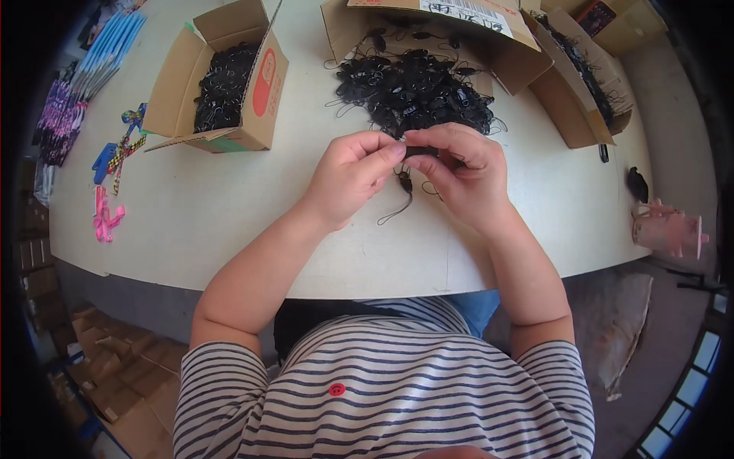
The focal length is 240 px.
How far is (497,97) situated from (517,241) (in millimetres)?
217

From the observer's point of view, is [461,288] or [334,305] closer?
[461,288]

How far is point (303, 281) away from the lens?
0.953 ft

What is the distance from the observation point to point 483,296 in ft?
1.50

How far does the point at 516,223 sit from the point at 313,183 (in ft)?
0.66

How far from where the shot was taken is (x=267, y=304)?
0.24 meters

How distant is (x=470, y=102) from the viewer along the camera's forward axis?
261 mm

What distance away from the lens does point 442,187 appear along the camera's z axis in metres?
0.20

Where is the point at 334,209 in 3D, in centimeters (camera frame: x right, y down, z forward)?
(-3.6, -1.9, 20.1)

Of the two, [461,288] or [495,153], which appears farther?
[461,288]

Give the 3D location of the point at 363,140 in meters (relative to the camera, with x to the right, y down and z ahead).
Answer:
(-0.013, -0.083, 0.205)

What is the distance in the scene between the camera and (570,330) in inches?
8.59

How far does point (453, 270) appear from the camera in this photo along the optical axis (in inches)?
11.47

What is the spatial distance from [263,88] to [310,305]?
1.129 ft

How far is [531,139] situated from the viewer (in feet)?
0.91

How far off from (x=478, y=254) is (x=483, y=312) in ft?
0.77

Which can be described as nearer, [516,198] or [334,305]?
[516,198]

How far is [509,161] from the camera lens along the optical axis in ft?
0.93

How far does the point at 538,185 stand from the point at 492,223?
16.7 cm

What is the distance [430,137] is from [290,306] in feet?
1.22

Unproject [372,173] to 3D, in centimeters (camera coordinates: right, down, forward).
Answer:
(-0.4, -4.9, 19.5)
